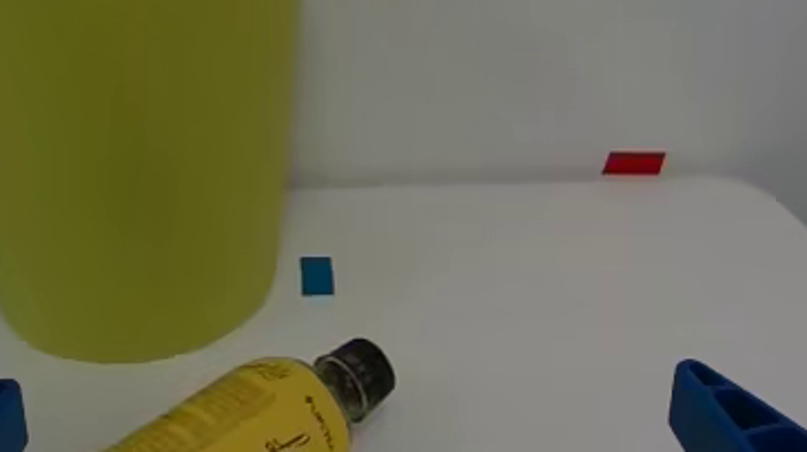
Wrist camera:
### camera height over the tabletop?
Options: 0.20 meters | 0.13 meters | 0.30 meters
0.30 meters

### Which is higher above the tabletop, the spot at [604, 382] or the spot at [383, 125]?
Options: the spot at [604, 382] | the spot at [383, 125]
the spot at [383, 125]

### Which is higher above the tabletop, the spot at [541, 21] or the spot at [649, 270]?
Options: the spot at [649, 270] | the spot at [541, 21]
the spot at [541, 21]

